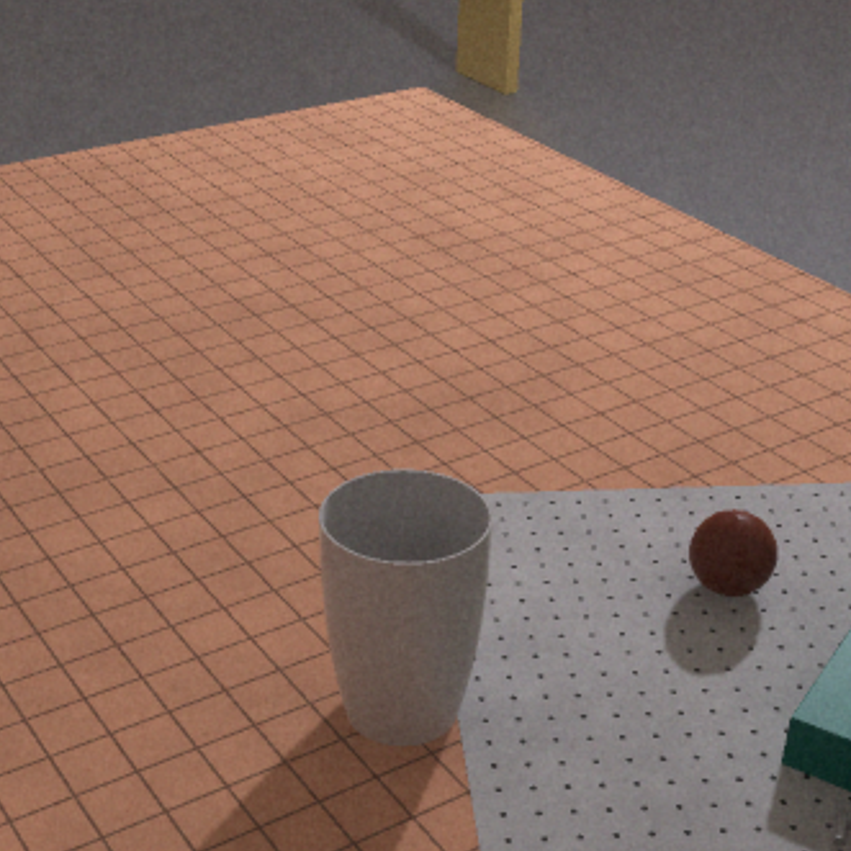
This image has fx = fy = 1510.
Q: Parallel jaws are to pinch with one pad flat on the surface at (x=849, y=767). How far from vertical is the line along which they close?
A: 90°.
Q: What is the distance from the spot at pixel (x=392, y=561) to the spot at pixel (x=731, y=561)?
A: 195 mm.
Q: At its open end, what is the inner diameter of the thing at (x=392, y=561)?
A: 64 mm.
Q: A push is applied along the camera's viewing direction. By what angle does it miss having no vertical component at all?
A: 30°.
